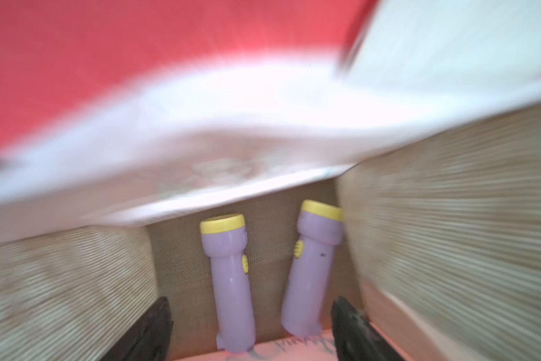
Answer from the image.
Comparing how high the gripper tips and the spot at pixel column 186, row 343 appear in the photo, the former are higher.
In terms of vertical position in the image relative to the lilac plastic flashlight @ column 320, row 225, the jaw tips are further down.
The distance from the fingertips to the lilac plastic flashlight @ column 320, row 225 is 13.6 centimeters.
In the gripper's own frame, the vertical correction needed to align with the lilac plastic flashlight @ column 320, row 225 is 4.5 centimeters down.
